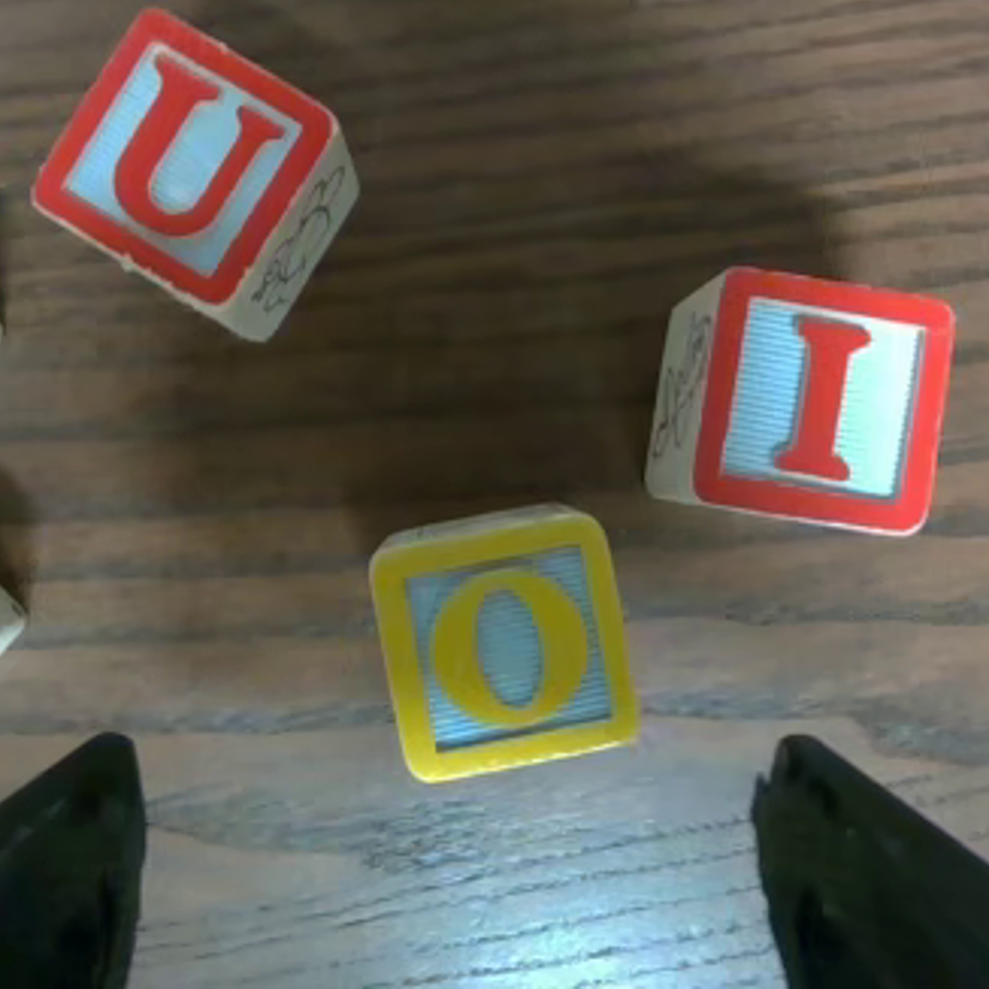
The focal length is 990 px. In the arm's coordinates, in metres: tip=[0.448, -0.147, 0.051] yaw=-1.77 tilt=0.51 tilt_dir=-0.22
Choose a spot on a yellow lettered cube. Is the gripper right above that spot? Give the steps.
Yellow lettered cube: pixel (500, 609)
Where the gripper would land: (433, 730)
Error right in the picture ≈ 0.008 m
Error up in the picture ≈ 0.015 m
Picture right, in the arm's axes = (cos(yaw), sin(yaw)) = (cos(-1.77), sin(-1.77)) = (-0.198, -0.980)
Picture up, in the arm's axes = (-sin(yaw), cos(yaw)) = (0.980, -0.198)
Move = error right * picture right + error up * picture up = 0.008 * (-0.198, -0.980) + 0.015 * (0.980, -0.198) = (0.013, -0.011) m
Target = tip + move = (0.448, -0.147) + (0.013, -0.011) = (0.461, -0.158) m
Distance to move = sqrt(0.013^2 + (-0.011)^2) = 0.017 m
Lined up (within 0.02 m)? 0.017 < 0.02, so yes
